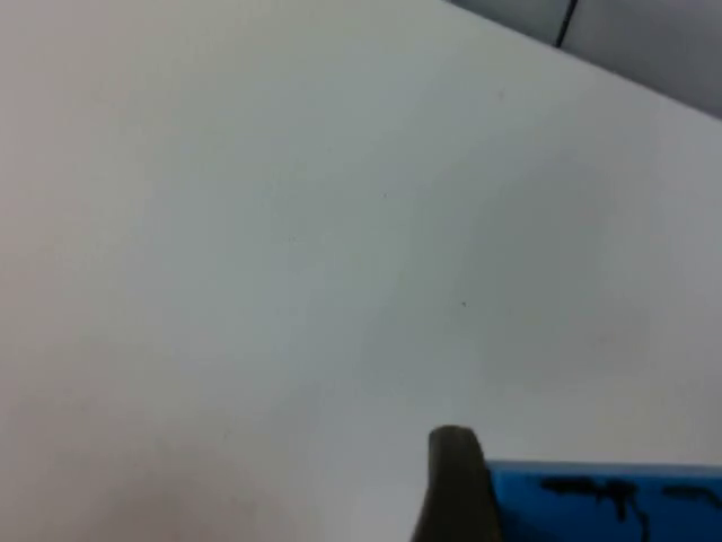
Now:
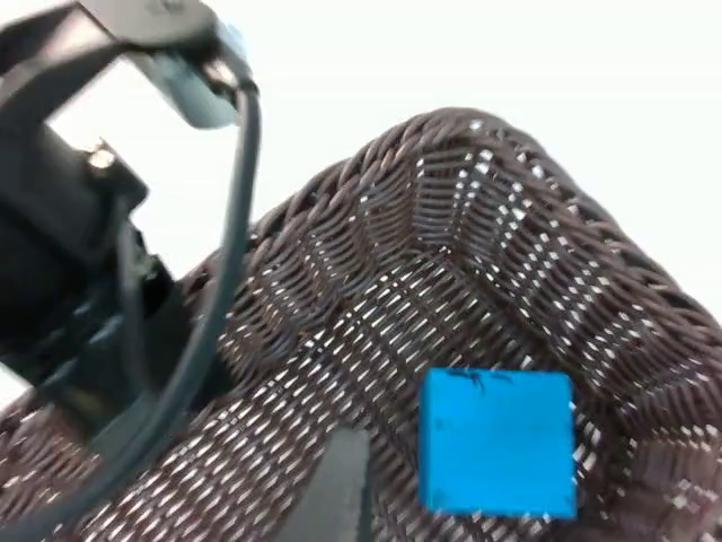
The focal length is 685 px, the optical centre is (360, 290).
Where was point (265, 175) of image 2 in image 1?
out of view
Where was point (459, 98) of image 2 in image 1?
out of view
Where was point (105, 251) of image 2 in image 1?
moved
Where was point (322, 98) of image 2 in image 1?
out of view
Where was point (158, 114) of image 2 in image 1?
out of view
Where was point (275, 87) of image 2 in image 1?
out of view
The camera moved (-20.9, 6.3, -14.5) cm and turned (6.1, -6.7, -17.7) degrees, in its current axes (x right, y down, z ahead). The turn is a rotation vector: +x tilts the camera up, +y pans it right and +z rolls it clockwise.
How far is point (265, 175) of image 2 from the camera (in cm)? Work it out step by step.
Same point in image 1: out of view, so can't triangulate
Depth by eye ≈ 45.4 cm
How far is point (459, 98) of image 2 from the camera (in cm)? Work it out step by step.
Same point in image 1: out of view, so can't triangulate
Depth by eye ≈ 46.8 cm
